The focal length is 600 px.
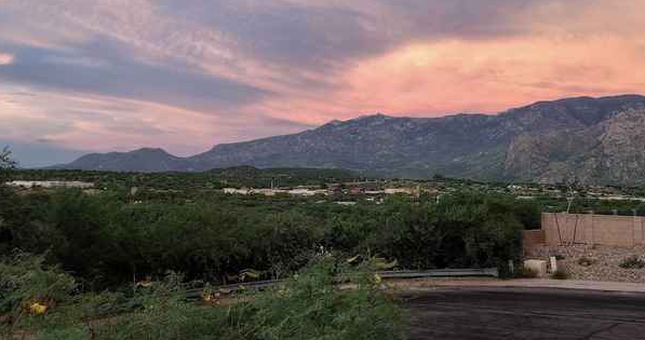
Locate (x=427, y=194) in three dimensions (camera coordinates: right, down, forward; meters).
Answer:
(12.27, 2.91, 69.87)

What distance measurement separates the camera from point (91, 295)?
737 centimetres

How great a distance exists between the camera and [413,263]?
29.6m

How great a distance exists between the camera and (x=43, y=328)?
19.3 ft

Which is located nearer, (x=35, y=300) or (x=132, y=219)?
(x=35, y=300)

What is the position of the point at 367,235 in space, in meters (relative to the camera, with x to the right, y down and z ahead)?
(2.32, 3.37, 30.52)

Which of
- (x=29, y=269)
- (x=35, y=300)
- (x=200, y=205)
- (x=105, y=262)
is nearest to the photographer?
(x=35, y=300)

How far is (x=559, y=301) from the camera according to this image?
21.2 meters

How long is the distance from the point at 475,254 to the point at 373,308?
2301cm

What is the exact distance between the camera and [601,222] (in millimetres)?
35028

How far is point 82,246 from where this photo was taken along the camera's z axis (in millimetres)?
21062

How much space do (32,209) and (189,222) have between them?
227 inches

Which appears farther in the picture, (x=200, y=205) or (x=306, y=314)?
(x=200, y=205)

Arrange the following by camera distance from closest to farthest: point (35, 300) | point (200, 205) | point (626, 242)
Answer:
point (35, 300)
point (200, 205)
point (626, 242)

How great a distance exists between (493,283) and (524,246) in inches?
297

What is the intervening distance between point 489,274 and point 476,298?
18.7 ft

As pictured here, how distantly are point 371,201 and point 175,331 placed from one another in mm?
67323

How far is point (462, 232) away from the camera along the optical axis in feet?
93.9

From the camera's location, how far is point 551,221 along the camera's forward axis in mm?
36715

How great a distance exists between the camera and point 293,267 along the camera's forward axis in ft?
84.4

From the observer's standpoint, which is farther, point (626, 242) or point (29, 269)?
point (626, 242)

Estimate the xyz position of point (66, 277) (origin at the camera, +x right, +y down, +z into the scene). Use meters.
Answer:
(-3.00, 1.27, 7.00)

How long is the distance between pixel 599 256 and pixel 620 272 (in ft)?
13.5
